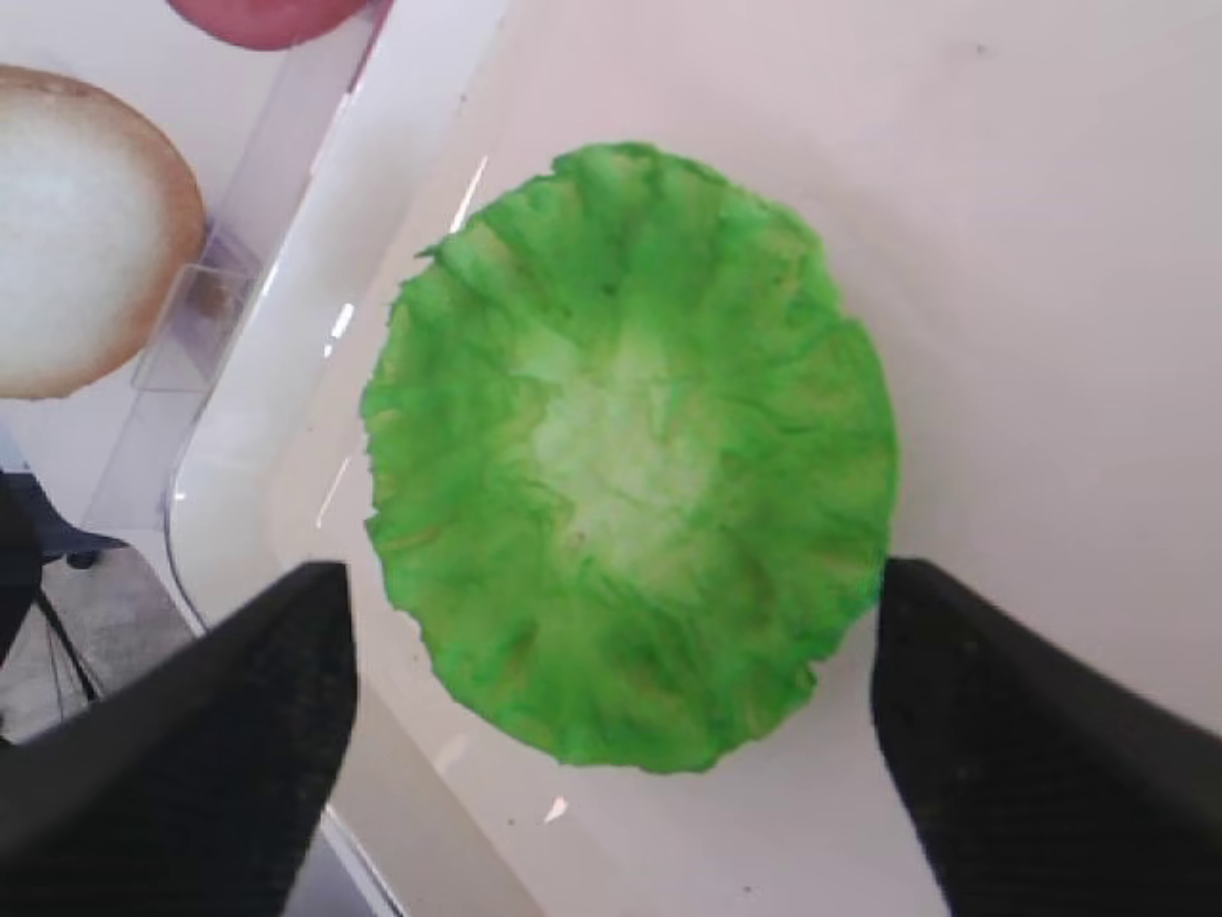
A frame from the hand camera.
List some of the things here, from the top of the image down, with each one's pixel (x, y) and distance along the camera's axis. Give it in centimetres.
clear plastic container: [252, 128], 28.4 cm
white plastic tray: [1020, 205], 16.0 cm

